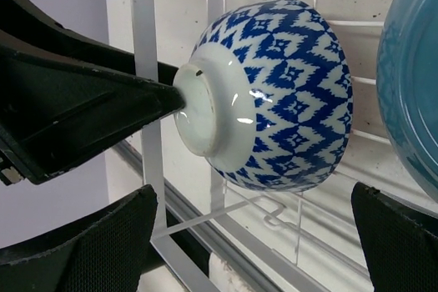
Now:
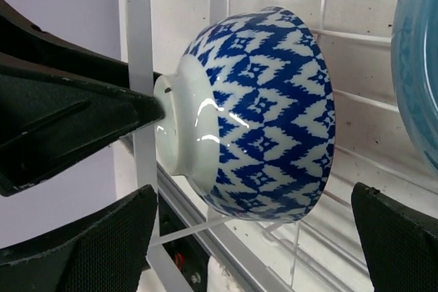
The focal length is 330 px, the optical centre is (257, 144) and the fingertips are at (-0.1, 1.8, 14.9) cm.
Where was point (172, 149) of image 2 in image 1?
[198, 131]
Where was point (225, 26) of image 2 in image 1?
[241, 13]
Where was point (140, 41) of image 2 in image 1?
[147, 37]
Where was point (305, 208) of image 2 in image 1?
[314, 185]
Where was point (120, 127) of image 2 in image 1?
[144, 116]
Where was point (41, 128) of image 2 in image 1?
[70, 118]
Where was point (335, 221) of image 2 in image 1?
[332, 202]
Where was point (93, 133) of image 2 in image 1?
[119, 122]
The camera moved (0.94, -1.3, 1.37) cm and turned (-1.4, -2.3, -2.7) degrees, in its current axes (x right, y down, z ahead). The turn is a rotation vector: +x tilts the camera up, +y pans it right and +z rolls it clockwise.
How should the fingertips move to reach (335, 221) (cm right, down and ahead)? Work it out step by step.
Same point in image 1: (332, 202)
Lens distortion: small
Without the rotation = (332, 202) rotated by (1.4, 2.3, 2.7) degrees = (343, 198)
Shift in y = 198 − 221 = -23 px
Pixels from centre = 198 − 144 = 54 px
Depth = (focal length × move down − pixels from centre × move ahead) ÷ shift = (330 × (-1.3) − 54 × 1.37) ÷ (-23) = (-429 − 73.98) ÷ (-23) = -502.98 ÷ (-23) = 21.9 cm
Right of the camera = (x − centre x) × depth ÷ focal length = (335 − 257) × 21.9 ÷ 330 = 5.2 cm
Down from the camera = (y − centre y) × depth ÷ focal length = (221 − 144) × 21.9 ÷ 330 = 5.1 cm
Offset = (right, down, depth) − fingertips = (5.2, 5.1, 21.9) − (-0.1, 1.8, 14.9) = (5.3, 3.3, 7.0) cm
Is that point where the fingertips would close? no
